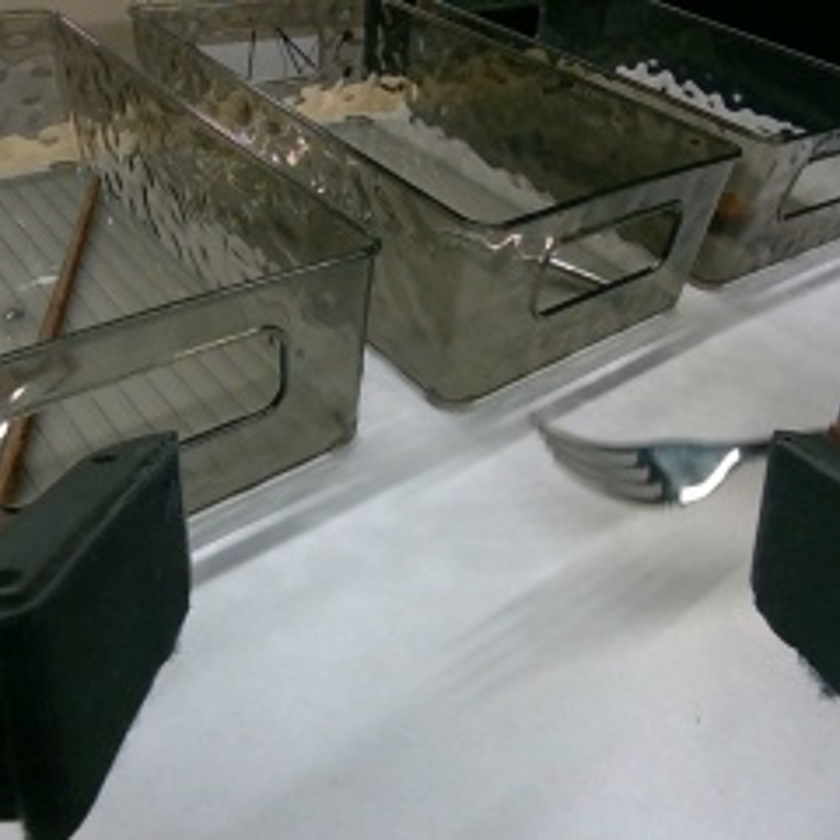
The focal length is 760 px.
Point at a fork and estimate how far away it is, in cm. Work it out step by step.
Pixel: (663, 470)
Opposite edges: (648, 502), (652, 443)
Apparent size = sqrt((652 - 648)**2 + (502 - 443)**2) = 59 px
True size ~ 1.7 cm
Depth = focal length * true size / apparent size = 760 * 1.7 / 59 = 21.9 cm
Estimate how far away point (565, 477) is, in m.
0.266
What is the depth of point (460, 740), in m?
0.189
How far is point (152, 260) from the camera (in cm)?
33.6
